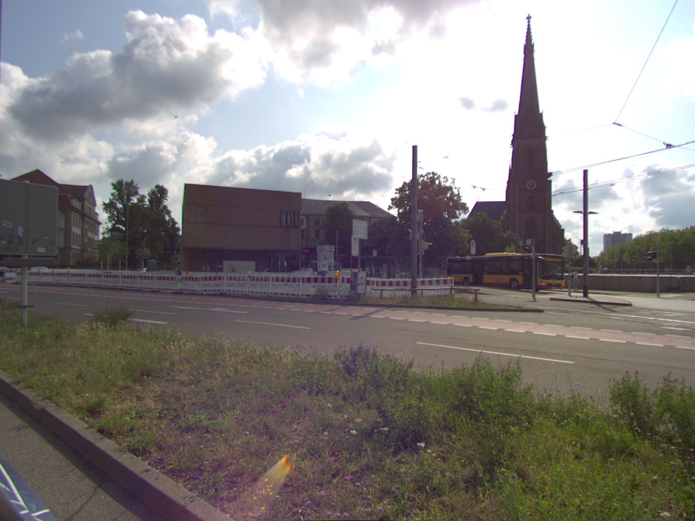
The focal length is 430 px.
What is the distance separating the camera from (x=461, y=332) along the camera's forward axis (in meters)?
10.5

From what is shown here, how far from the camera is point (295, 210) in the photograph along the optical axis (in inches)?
1385

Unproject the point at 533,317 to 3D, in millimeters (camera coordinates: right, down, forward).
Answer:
(6052, 1796, 14125)

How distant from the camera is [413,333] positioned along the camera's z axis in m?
10.4

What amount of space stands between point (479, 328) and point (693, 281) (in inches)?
1364

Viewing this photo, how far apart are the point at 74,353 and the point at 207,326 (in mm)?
4738

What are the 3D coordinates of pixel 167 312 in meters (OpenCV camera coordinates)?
(-6.28, 1.78, 15.11)

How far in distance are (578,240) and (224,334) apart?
2436cm

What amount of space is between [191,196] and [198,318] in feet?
69.1

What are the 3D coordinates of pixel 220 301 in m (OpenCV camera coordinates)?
(-5.93, 1.86, 20.16)

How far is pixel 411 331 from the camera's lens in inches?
422

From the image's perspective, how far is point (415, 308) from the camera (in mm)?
16099

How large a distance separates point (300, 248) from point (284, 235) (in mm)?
1661

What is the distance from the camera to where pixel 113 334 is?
8.14 metres

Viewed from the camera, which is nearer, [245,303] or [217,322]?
[217,322]

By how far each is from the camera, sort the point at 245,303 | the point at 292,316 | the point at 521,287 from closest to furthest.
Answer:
1. the point at 292,316
2. the point at 245,303
3. the point at 521,287

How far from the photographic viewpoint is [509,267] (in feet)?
117

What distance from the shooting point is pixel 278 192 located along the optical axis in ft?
114

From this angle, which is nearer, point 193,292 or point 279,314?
point 279,314

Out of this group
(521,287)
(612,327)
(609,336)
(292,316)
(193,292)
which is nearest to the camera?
(609,336)

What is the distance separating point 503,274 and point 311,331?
2792 cm

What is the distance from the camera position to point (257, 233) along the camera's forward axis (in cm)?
3400

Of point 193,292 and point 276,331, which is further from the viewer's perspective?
point 193,292
